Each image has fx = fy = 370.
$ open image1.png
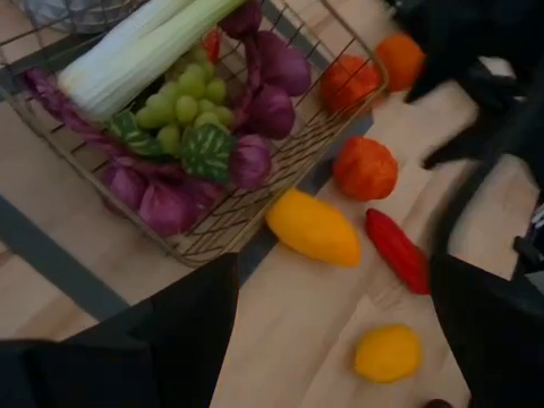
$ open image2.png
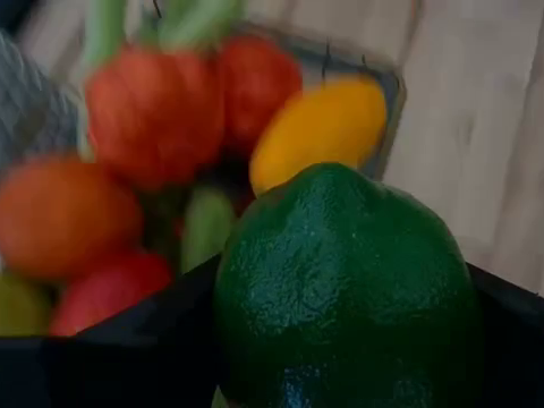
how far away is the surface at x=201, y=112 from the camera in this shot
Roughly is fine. About 0.20 meters
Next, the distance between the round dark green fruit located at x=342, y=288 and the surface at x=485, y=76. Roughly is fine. About 0.40 meters
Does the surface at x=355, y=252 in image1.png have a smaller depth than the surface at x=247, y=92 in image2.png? No
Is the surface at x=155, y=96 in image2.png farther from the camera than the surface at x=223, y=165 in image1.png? No
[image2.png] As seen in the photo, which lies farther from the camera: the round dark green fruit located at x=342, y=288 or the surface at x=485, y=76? The surface at x=485, y=76
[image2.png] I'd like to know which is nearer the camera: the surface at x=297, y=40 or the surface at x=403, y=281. The surface at x=403, y=281
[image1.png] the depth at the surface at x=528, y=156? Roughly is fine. About 0.17 meters
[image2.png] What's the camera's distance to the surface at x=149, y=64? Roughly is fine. About 0.19 meters
